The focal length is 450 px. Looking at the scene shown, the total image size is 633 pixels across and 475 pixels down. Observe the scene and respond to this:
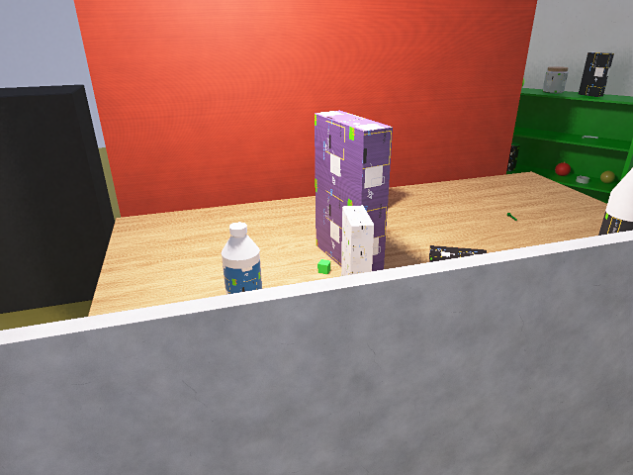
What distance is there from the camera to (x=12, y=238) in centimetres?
203.4

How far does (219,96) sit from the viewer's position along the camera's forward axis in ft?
4.283

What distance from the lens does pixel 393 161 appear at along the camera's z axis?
155.0 cm

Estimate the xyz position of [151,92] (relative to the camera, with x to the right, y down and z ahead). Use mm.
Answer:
(-457, -402, 1252)

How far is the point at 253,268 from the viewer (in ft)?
2.594

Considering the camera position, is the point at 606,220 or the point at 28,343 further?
the point at 606,220

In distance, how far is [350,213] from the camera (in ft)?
2.621

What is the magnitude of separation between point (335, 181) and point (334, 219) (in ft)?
0.276

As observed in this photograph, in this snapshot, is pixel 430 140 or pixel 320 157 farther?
pixel 430 140

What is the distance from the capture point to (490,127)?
1599mm

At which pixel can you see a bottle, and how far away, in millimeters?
(240, 261), 773 millimeters

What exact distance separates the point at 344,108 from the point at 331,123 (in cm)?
57.8

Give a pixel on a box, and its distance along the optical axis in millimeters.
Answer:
[356, 240], 764 millimeters

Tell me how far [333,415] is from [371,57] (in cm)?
116.9

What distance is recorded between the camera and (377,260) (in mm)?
921

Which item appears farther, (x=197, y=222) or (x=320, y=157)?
(x=197, y=222)

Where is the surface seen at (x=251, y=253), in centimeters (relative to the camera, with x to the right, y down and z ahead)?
(-11.2, 2.8, 78.1)

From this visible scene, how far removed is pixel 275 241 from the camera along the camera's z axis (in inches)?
42.87

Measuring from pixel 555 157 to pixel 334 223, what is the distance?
68.00 inches
